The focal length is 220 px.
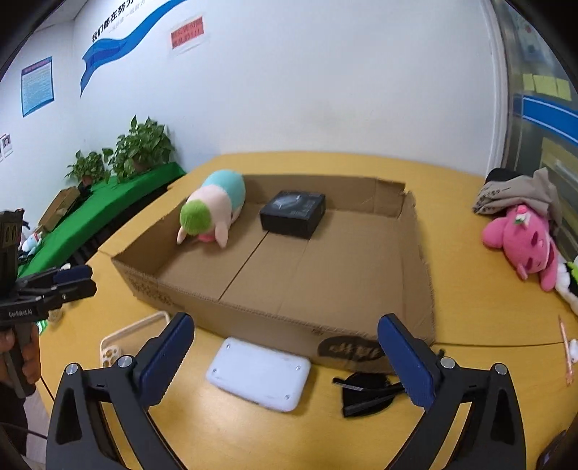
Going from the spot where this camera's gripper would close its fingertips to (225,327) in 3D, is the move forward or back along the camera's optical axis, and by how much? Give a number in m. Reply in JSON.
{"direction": "forward", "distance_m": 0.110}

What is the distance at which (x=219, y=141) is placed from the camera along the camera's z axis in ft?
3.317

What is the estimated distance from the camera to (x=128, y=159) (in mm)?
898

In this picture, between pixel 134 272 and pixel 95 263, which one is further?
pixel 95 263

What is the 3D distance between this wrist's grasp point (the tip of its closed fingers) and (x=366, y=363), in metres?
0.127

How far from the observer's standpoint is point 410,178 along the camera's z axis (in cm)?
60.9

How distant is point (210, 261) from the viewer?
0.383 meters

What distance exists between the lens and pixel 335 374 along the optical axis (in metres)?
0.217

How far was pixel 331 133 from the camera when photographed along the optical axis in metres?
0.818

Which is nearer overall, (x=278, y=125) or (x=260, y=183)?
(x=260, y=183)

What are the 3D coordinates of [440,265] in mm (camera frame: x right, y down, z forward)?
(273, 28, 321)

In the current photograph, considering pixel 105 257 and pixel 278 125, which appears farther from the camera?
pixel 278 125

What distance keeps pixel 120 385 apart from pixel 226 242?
0.358 meters

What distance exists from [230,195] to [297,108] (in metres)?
0.629

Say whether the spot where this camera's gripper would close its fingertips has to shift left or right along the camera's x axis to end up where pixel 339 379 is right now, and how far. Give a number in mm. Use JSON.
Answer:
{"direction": "right", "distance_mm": 56}

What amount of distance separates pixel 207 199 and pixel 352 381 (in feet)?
1.168

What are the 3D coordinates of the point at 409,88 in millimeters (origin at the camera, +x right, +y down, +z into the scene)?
(467, -606, 571)

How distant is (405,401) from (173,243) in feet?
1.522

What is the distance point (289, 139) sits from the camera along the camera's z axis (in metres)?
0.895

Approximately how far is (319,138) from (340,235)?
2.077 ft

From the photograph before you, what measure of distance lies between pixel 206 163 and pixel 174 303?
0.893 meters

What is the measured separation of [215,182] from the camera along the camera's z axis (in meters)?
0.413

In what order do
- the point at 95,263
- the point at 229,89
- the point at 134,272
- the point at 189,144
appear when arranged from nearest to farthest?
the point at 134,272, the point at 95,263, the point at 229,89, the point at 189,144

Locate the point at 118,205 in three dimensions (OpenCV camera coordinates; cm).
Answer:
(-85.4, -22.0, 87.9)

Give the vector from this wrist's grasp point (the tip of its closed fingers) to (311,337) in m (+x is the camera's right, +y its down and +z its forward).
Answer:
(0.022, 0.042, 0.056)

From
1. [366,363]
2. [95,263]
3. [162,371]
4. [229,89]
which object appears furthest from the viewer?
[229,89]

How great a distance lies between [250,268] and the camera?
1.172 feet
